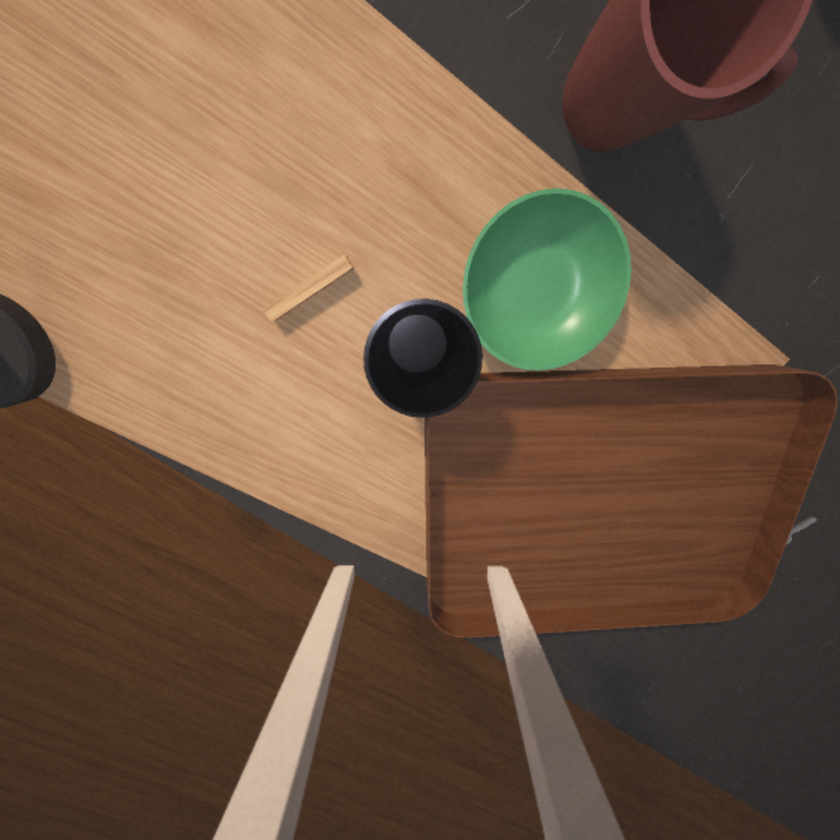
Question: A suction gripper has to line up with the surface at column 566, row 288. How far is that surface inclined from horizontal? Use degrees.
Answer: 1 degree

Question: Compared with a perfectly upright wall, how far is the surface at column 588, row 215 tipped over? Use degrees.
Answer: 33 degrees

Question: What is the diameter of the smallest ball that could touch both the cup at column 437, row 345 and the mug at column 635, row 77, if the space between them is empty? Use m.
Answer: 0.14 m

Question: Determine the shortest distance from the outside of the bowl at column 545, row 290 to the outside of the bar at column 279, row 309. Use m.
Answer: 0.08 m

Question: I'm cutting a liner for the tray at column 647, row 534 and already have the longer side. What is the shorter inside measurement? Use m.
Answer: 0.27 m

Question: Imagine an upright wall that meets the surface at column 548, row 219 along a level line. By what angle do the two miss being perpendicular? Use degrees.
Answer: 43 degrees

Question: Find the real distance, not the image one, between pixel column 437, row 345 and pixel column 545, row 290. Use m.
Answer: 0.10 m

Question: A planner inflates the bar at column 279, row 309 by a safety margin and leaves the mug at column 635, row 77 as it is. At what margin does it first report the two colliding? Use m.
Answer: 0.18 m

